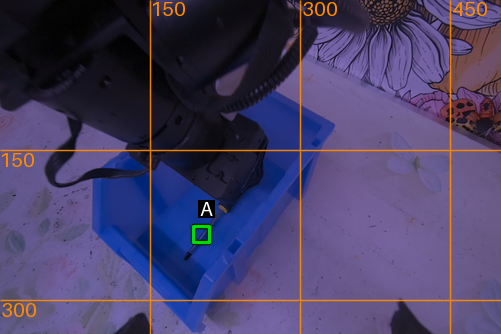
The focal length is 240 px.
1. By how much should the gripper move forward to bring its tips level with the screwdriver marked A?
7.7 inches
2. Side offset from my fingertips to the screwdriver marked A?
left: 3.4 inches
